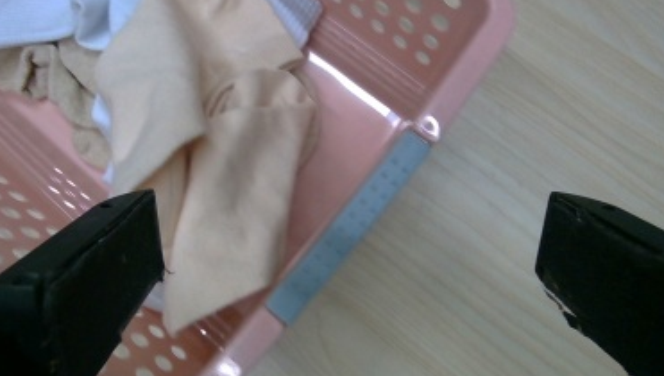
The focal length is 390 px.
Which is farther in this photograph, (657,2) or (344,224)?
(657,2)

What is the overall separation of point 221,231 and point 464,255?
13.0 centimetres

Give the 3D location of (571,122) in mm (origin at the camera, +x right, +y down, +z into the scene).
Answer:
(135, -37, 224)

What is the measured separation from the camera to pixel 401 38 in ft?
0.673

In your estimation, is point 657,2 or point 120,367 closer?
point 120,367

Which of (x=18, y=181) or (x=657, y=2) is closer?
(x=18, y=181)

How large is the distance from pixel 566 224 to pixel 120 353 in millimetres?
165

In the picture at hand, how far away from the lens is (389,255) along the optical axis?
0.697 feet

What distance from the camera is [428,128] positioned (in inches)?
5.44

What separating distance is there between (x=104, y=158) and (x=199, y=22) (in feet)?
0.305

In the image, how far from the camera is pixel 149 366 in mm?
161

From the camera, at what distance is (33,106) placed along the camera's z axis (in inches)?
8.88

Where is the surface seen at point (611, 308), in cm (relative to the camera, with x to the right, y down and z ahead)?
(5.0, 2.2, 7.3)

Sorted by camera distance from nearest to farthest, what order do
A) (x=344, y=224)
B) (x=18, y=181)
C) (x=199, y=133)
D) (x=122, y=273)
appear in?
1. (x=122, y=273)
2. (x=344, y=224)
3. (x=199, y=133)
4. (x=18, y=181)

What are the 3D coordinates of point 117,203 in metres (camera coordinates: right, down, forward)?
(-0.046, 0.003, 0.080)

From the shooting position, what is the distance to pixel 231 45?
19.9cm

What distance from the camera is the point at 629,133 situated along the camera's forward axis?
0.223m

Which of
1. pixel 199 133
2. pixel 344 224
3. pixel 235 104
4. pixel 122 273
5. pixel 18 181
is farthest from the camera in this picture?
pixel 18 181

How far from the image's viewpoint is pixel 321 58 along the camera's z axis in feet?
0.750

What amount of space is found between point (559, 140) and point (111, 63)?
0.236 meters

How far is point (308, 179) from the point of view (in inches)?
8.59

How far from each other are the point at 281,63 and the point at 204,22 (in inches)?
1.81

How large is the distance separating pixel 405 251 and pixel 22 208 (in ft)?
0.660
